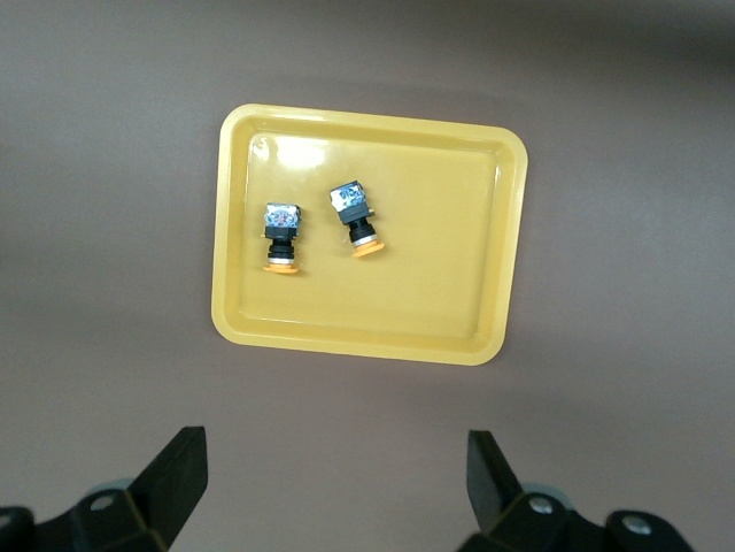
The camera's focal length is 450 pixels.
Input: what's the side-to-side gap from the fingers to the yellow tray seen at (427,298)
1: left 8.2 cm
2: right 8.2 cm
Output: 2
Input: Approach-axis distance from fingertips to the yellow tray seen at (427,298), please.
1: 36.7 cm
2: 76.1 cm
3: 17.7 cm
Output: 1
